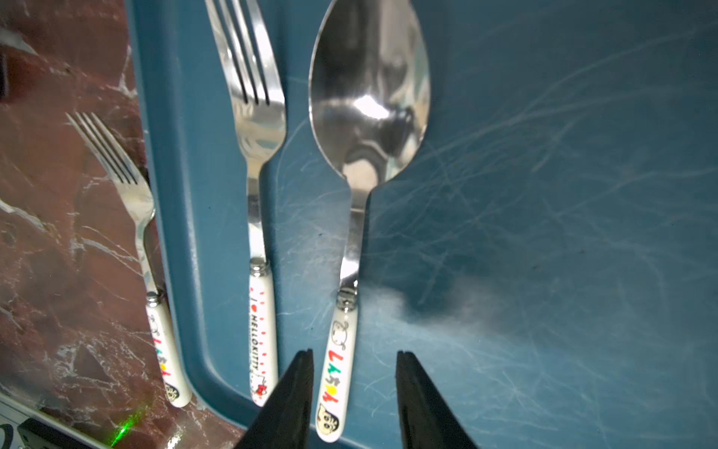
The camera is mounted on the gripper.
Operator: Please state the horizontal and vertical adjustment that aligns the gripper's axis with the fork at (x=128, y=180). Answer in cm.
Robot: 11.8 cm left, then 4.7 cm up
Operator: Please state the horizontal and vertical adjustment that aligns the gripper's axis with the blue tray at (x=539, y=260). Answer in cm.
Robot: 6.4 cm right, then 3.7 cm up
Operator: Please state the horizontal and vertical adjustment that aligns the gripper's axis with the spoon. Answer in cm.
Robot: 0.4 cm right, then 9.4 cm up
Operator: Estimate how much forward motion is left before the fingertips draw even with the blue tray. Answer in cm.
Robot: Around 1.1 cm
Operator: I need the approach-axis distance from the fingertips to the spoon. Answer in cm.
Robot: Around 2.3 cm
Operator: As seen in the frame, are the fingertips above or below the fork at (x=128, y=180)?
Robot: Below
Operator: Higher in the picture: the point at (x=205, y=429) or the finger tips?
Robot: The finger tips
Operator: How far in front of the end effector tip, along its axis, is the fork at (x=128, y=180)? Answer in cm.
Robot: Around 6.3 cm
